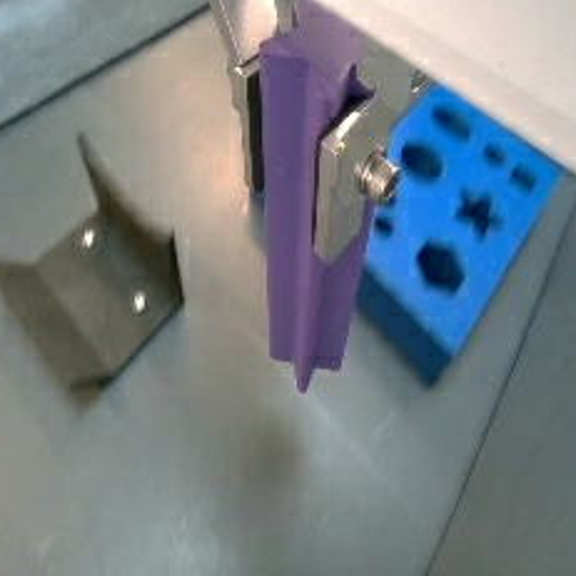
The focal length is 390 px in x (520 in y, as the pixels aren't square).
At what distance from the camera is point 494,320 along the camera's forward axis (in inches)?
14.80

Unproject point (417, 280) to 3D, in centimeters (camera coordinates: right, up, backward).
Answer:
(10.8, 0.5, -32.5)

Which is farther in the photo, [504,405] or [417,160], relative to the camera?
[417,160]

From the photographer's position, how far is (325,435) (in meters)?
0.315

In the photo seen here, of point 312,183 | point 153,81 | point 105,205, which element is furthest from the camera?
point 153,81

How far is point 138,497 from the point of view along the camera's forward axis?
0.282m

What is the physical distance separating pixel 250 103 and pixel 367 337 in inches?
9.91

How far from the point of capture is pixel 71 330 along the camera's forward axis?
316 millimetres

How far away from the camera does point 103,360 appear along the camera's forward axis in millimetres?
315

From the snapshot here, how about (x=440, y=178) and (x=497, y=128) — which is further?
(x=497, y=128)

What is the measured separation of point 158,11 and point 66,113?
169 mm

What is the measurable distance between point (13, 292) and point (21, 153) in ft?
0.558

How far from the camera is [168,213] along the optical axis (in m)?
0.393

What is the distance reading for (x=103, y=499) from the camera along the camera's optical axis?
27.9cm

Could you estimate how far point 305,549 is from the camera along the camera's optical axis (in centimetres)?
27.9

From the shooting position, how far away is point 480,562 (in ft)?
0.858

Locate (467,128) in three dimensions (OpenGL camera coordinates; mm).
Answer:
(195, 130, -419)

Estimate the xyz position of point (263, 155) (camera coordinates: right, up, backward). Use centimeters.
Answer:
(-0.9, 3.7, -14.5)

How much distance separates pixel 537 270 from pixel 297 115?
381 millimetres

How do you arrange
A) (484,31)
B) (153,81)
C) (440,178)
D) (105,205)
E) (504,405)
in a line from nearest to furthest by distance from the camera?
1. (484,31)
2. (504,405)
3. (105,205)
4. (440,178)
5. (153,81)

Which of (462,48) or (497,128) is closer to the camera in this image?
(462,48)

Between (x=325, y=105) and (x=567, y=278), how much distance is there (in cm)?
37.8

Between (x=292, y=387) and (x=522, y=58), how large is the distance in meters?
0.283
